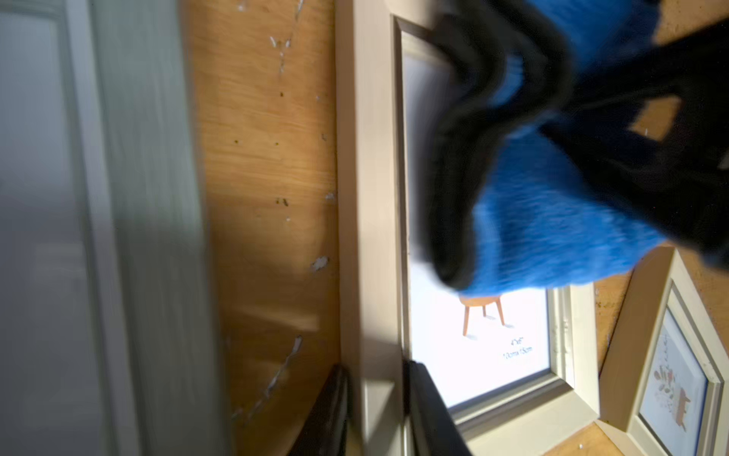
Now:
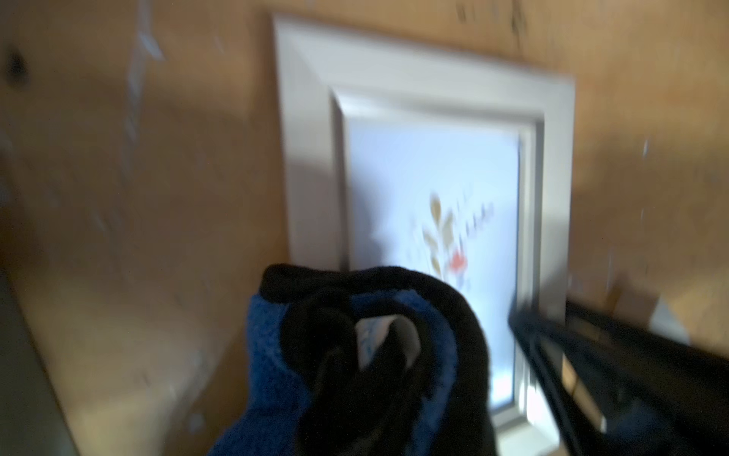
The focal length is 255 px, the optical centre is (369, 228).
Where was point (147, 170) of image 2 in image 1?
[321, 18]
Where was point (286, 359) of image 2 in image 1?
moved
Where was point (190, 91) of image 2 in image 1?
out of view
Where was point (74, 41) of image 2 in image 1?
out of view
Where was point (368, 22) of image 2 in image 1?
out of view
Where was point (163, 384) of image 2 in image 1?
[302, 216]
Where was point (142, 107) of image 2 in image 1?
out of view
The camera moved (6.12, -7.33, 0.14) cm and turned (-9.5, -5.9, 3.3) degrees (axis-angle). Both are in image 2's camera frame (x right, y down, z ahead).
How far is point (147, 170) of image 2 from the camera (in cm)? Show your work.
Same point in image 1: (321, 18)
Lens distortion: small, but non-square pixels can throw off triangulation
Depth by eye ≈ 8.6 cm
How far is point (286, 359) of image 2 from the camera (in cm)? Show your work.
Same point in image 1: it moved, so can't triangulate
Depth by eye ≈ 6.9 cm
